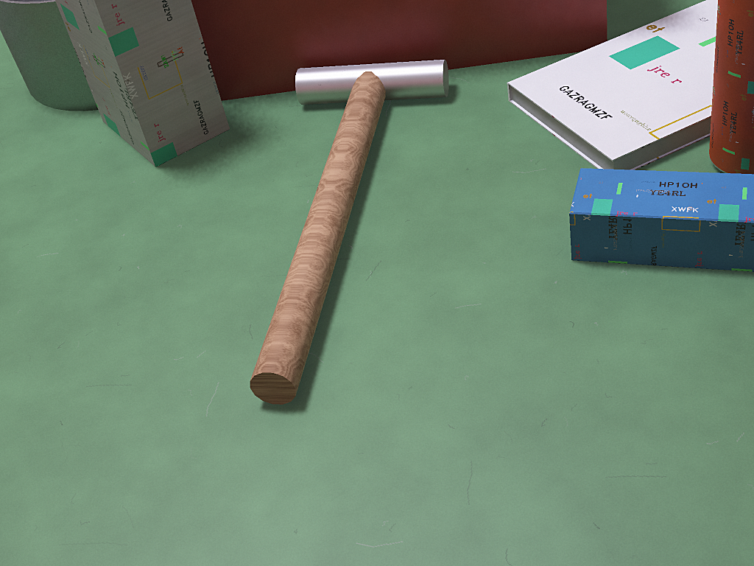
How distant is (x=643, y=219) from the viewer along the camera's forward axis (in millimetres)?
559

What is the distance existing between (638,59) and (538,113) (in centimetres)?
8.4

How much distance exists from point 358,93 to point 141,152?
168mm

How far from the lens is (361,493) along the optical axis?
19.37 inches

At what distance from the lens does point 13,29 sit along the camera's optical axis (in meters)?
0.792

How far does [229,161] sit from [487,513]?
0.359 meters

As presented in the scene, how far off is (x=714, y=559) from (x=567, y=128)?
0.324 m

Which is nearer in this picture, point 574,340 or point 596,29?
point 574,340

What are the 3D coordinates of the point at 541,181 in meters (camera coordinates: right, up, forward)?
(0.105, 0.065, 0.654)

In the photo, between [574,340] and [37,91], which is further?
[37,91]

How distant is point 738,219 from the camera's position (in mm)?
543

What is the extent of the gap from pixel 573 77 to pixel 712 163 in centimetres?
12.3

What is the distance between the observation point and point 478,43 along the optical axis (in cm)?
76.4

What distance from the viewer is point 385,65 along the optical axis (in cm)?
74.6

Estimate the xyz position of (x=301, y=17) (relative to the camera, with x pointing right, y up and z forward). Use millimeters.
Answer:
(-55, 194, 752)

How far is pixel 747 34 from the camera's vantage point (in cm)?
55.8

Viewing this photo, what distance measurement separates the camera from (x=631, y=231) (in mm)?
566

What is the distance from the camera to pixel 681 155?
65.1 centimetres

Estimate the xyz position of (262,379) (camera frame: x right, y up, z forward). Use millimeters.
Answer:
(-59, -50, 532)

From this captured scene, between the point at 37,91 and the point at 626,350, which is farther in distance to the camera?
the point at 37,91

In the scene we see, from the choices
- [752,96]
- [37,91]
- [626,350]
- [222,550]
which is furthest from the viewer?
[37,91]

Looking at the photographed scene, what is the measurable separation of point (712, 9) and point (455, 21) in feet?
0.617

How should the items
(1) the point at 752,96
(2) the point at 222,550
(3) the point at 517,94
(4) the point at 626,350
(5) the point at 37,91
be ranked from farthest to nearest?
(5) the point at 37,91 > (3) the point at 517,94 > (1) the point at 752,96 > (4) the point at 626,350 > (2) the point at 222,550
